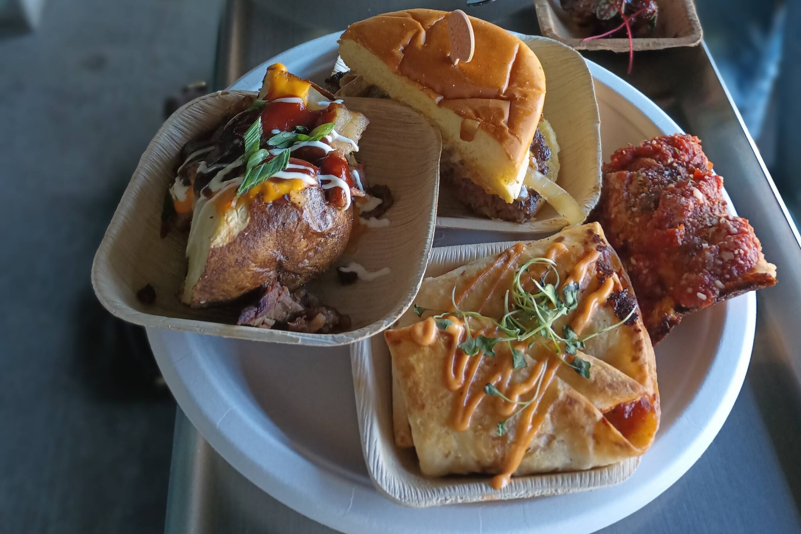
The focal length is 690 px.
The loaded baked potato at pixel column 268, row 191 is approximately 0.060 meters in width.
The estimate for the length of the microgreen garnish at pixel column 525, row 325 is 0.067 meters.
The distance from the loaded baked potato at pixel column 268, row 191 to the burger patty at pixel column 452, row 173 is 0.088 meters.
Along the camera's viewing axis, the burger patty at pixel column 452, row 173 is 0.276 meters out.
The distance between the lens and the microgreen garnish at pixel column 525, row 325 is 0.218 meters.
